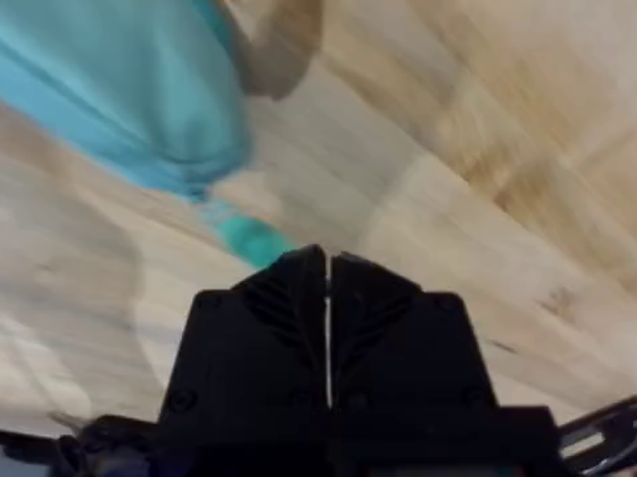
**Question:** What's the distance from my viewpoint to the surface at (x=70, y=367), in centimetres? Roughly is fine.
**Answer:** That's 39 cm.

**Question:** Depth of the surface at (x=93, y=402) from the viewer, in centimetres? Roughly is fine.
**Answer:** Close to 44 cm.

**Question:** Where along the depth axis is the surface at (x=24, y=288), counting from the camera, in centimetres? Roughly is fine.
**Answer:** I'd estimate 32 cm.

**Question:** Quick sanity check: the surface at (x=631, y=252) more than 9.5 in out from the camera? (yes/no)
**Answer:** Yes

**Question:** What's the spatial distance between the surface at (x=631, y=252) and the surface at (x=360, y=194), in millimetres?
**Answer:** Around 234 mm.

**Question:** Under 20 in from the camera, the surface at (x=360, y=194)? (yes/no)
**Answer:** Yes

